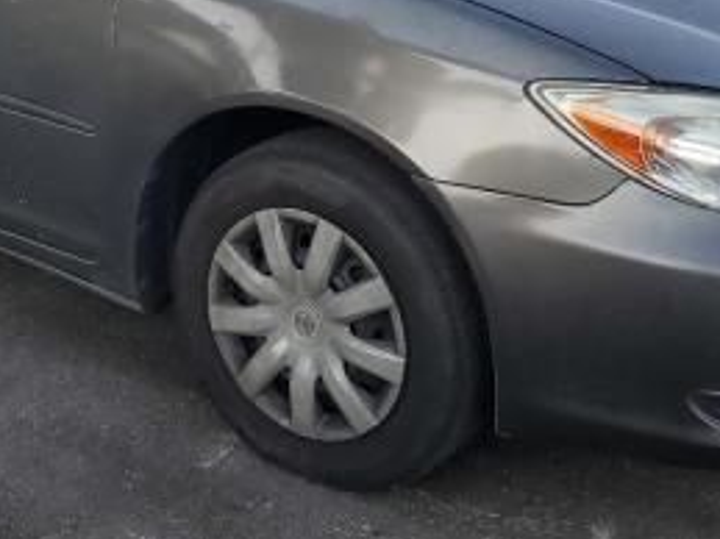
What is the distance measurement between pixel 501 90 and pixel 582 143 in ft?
0.55

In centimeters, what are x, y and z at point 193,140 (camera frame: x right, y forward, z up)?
(-35, 297, 27)

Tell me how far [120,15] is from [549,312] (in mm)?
1081

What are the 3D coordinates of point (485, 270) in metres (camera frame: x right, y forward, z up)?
(0.22, 2.62, 0.00)

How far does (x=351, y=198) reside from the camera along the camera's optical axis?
2.72 meters

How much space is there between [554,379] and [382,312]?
36cm

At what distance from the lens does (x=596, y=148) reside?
2512 millimetres

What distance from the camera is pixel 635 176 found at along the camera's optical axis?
2501 millimetres

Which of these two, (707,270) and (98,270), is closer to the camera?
(707,270)

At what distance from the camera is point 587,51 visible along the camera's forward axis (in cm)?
257

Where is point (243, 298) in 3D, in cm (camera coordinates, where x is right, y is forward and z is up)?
(-24, 300, -6)

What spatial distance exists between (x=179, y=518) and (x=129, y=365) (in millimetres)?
661

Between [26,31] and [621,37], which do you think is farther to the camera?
[26,31]

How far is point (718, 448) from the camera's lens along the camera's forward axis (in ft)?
8.63

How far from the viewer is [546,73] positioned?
8.34ft

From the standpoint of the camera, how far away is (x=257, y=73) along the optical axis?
277 cm

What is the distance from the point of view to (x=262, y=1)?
2.77 m

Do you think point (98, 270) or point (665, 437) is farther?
point (98, 270)

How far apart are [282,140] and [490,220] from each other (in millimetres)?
487

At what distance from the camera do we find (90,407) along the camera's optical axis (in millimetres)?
3268

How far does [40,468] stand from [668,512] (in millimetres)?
1284
